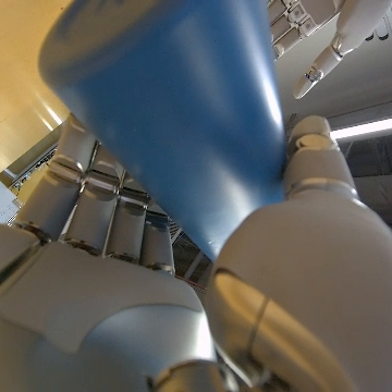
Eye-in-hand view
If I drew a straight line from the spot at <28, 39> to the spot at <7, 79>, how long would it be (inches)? That's roughly 2.9in.
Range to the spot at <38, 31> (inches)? 10.1in or so.
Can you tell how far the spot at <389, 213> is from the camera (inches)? Estimated at 119.8in.
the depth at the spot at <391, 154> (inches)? Somewhere near 159.0in.
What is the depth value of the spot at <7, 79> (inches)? It's roughly 11.6in from the lens.
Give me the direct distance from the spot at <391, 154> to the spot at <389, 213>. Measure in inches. Roughly 56.2in.
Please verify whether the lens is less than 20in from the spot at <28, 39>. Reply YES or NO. YES
